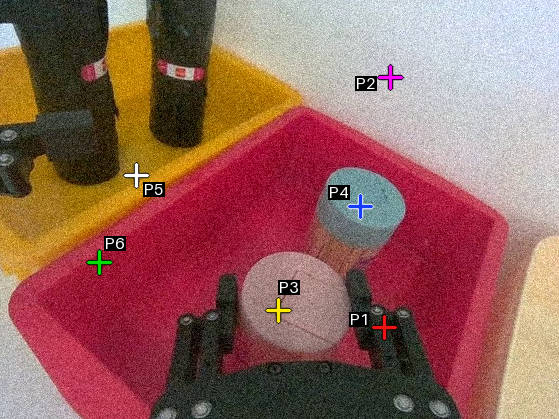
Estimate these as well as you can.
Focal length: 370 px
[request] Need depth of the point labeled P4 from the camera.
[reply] 201 mm
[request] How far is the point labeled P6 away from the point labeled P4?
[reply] 136 mm
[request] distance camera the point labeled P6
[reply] 172 mm
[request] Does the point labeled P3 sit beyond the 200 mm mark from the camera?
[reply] no
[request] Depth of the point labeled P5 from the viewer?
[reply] 294 mm
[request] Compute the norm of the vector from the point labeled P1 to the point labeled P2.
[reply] 201 mm
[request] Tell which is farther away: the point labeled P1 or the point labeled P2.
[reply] the point labeled P2
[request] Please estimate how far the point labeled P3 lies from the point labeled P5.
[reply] 202 mm
